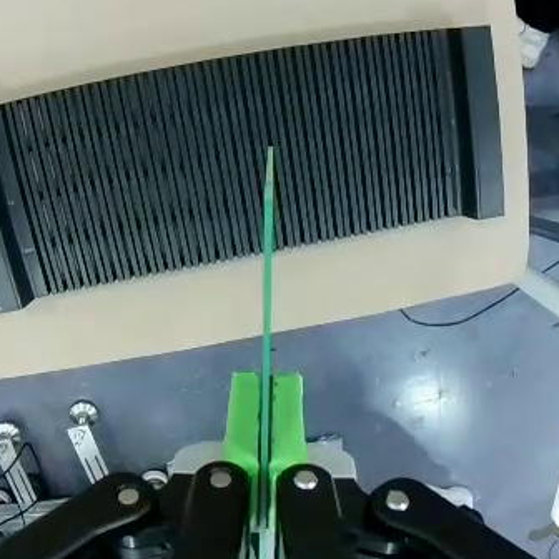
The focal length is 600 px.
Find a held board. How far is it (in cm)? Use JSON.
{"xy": [238, 172], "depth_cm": 52.0}
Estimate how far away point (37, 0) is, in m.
0.47
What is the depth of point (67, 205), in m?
0.51
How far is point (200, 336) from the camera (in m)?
0.58
